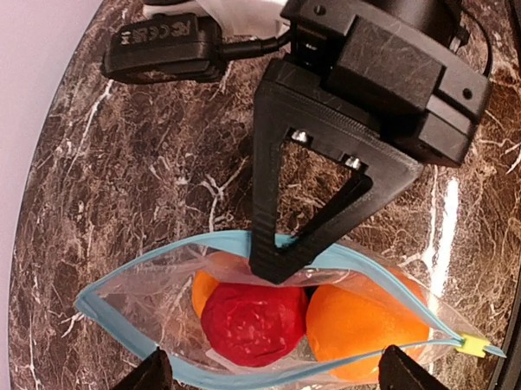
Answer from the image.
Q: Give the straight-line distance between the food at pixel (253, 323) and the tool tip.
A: 0.068 m.
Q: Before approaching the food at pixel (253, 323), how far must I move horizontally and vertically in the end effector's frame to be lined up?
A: Left: 0.012 m, down: 0.036 m.
